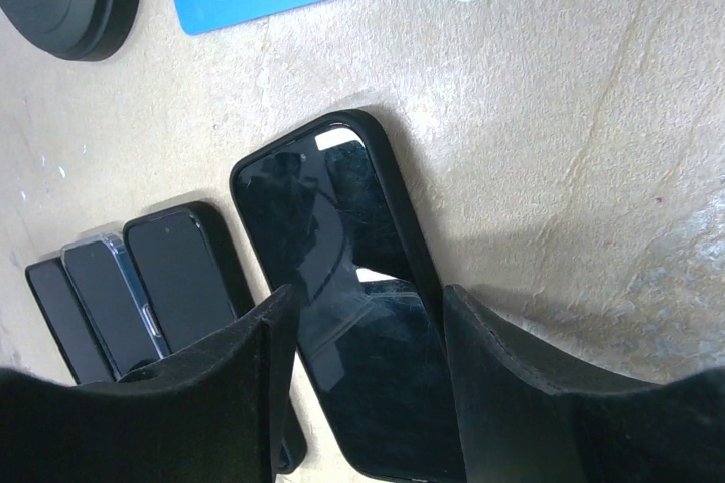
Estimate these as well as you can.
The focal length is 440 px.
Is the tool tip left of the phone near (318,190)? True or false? False.
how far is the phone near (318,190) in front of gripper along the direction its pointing 3.1 cm.
